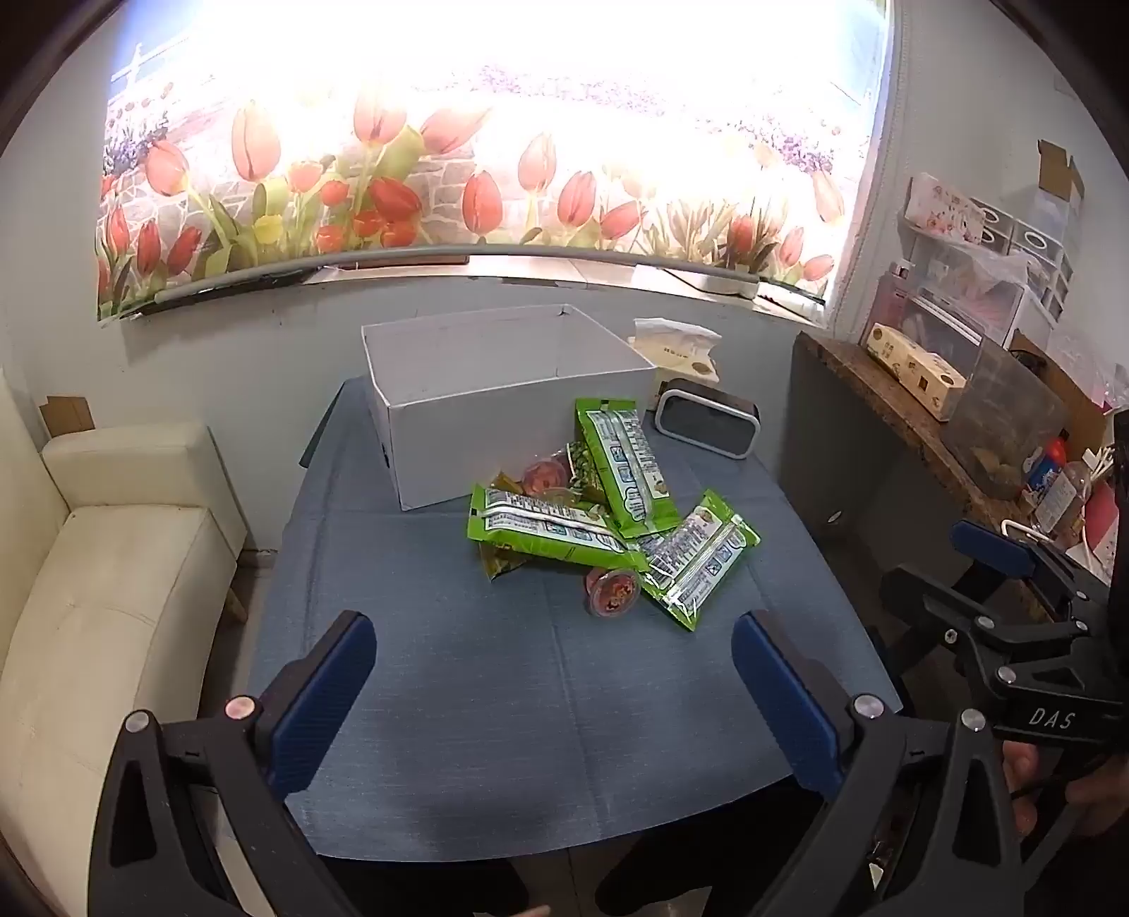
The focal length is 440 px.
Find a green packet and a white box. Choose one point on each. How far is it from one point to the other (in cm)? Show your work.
Green packet: pixel (641, 504), depth ≈ 40.7 cm
White box: pixel (472, 396), depth ≈ 36.5 cm
Difference across the image ≈ 18.0 cm
Depth difference = 40.7 - 36.5 = 4.2 cm
Straight-line distance = √(difference across the image² + depth difference²) = √(18.0² + 4.2²) = 18.5 cm
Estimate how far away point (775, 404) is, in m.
0.889
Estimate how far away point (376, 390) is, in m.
0.358
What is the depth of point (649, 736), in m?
0.277
